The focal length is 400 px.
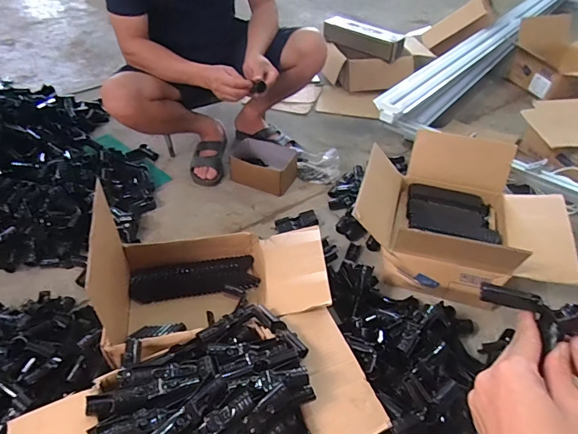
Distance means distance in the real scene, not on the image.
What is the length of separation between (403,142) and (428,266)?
2.234ft

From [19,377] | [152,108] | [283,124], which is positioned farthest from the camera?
[283,124]

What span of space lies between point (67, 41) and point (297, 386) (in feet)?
7.19

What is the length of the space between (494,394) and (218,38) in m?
1.25

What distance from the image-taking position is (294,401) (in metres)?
0.64

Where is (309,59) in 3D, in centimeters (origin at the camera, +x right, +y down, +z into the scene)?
(6.1, -47.1, 120.1)

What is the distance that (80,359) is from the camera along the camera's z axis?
0.80m

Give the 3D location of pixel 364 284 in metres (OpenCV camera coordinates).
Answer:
(0.174, 0.155, 0.927)

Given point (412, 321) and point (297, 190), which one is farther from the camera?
point (297, 190)

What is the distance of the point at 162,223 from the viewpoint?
3.861ft

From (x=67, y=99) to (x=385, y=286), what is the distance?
1.36 m

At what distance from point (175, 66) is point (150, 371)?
77.2cm

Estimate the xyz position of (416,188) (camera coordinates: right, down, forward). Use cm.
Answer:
(36.3, -8.1, 114.1)

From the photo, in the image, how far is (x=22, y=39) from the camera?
2.08m

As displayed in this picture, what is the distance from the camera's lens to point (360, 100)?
1.72 m

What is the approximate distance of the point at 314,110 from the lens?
1.66 meters

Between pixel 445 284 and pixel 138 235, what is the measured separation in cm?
82.3

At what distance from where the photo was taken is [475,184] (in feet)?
3.66

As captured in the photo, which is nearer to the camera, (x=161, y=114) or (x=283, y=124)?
(x=161, y=114)

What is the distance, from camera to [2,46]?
2039 mm

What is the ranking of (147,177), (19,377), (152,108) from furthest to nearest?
(147,177) > (152,108) > (19,377)

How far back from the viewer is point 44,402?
2.343ft
